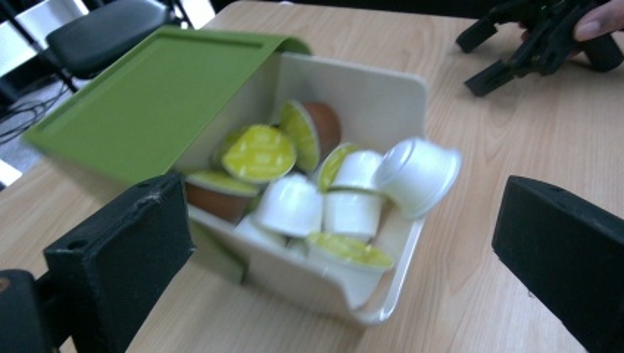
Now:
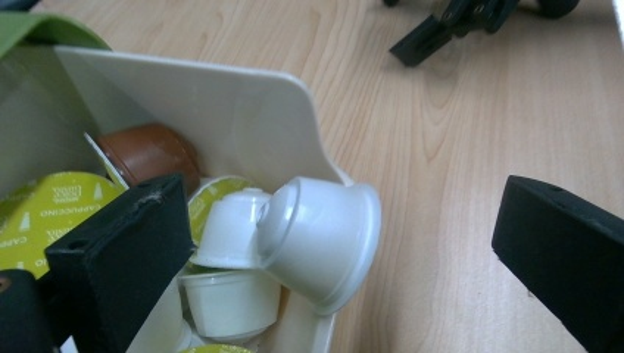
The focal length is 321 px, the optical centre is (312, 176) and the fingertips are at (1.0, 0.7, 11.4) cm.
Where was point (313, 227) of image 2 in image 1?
[419, 165]
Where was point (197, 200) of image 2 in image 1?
[334, 154]
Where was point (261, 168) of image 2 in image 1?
[375, 137]
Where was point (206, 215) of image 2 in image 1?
[341, 162]
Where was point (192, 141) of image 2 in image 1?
[338, 116]
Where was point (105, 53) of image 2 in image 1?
[309, 58]
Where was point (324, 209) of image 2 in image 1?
[427, 157]
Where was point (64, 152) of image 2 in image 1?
[257, 114]
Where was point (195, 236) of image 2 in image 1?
[329, 176]
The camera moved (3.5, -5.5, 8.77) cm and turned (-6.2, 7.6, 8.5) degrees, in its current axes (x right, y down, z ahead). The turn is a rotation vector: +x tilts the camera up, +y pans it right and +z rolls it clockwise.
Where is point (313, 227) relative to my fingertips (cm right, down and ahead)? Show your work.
In image 1: (419, 165)
Lens distortion: small
Corrected for the turn = (419, 165) rotated by (6.2, -7.6, -8.5) degrees = (369, 119)
Shift in y = 119 − 227 = -108 px
Pixels from centre = 119 − 176 = -57 px
Depth = (focal length × move down − pixels from centre × move ahead) ÷ shift = (321 × (-5.5) − (-57) × 8.77) ÷ (-108) = (-1765.5 − (-499.89)) ÷ (-108) = -1265.61 ÷ (-108) = 11.7 cm
Right of the camera = (x − centre x) × depth ÷ focal length = (313 − 312) × 11.7 ÷ 321 = 0.0 cm
Down from the camera = (y − centre y) × depth ÷ focal length = (227 − 176) × 11.7 ÷ 321 = 1.9 cm
From the fingertips = (right, down, depth) − fingertips = (0.0, 1.9, 11.7) − (1.0, 0.7, 11.4) = (-1.0, 1.2, 0.3) cm
Is that point where the fingertips would close? maybe
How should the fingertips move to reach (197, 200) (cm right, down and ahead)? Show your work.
In image 1: (334, 154)
Lens distortion: small
Corrected for the turn = (334, 154) rotated by (6.2, -7.6, -8.5) degrees = (285, 119)
Shift in x = 285 − 197 = 88 px
Pixels from centre = 285 − 312 = -27 px
Depth = (focal length × move right − pixels from centre × move ahead) ÷ shift = (321 × 3.5 − (-27) × 8.77) ÷ 88 = (1123.5 − (-236.79)) ÷ 88 = 1360.29 ÷ 88 = 15.5 cm
Right of the camera = (x − centre x) × depth ÷ focal length = (197 − 312) × 15.5 ÷ 321 = -5.6 cm
Down from the camera = (y − centre y) × depth ÷ focal length = (200 − 176) × 15.5 ÷ 321 = 1.2 cm
From the fingertips = (right, down, depth) − fingertips = (-5.6, 1.2, 15.5) − (1.0, 0.7, 11.4) = (-6.6, 0.5, 4.1) cm
Is that point where the fingertips would close? no
